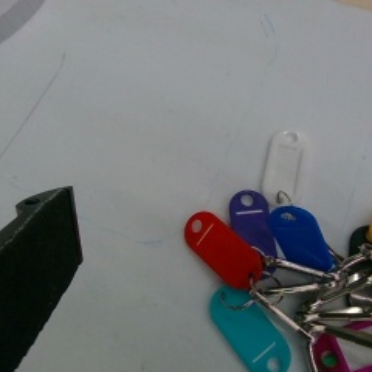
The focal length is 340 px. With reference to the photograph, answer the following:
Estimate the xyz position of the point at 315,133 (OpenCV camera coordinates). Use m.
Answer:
(0.076, -0.030, 0.193)

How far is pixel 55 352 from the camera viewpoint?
16.9 centimetres

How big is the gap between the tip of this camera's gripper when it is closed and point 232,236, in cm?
6.0

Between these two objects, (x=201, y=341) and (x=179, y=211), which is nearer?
(x=201, y=341)

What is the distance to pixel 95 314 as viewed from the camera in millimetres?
173

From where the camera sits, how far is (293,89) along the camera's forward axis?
0.672 feet

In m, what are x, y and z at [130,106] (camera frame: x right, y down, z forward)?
(-0.034, -0.050, 0.214)

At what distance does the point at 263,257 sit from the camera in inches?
6.39

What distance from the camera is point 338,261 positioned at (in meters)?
0.160

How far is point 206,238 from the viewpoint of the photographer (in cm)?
17.4

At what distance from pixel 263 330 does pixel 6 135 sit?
0.190 metres

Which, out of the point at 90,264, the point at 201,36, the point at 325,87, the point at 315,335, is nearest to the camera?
the point at 315,335

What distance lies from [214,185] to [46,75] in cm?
13.8

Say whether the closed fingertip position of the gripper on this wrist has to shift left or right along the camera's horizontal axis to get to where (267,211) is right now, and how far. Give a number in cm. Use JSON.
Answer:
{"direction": "right", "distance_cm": 3.0}

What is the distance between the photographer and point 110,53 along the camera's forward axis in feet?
0.758

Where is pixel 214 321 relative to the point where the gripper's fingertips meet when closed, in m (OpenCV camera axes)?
(0.000, 0.060, 0.051)

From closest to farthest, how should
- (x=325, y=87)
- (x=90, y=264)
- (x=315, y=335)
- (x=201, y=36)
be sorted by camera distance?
(x=315, y=335) → (x=90, y=264) → (x=325, y=87) → (x=201, y=36)

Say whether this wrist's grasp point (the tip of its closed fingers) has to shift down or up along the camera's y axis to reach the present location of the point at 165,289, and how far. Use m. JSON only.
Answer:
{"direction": "down", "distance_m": 0.046}

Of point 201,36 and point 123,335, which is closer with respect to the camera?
point 123,335

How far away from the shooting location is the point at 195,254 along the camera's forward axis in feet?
0.581

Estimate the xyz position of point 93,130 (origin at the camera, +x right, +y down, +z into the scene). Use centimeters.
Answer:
(-5.7, -3.4, 21.1)

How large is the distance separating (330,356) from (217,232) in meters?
0.077

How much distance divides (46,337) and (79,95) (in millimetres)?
144

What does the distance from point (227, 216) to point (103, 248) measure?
0.228ft

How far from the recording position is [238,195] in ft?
0.600

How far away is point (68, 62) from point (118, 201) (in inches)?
4.27
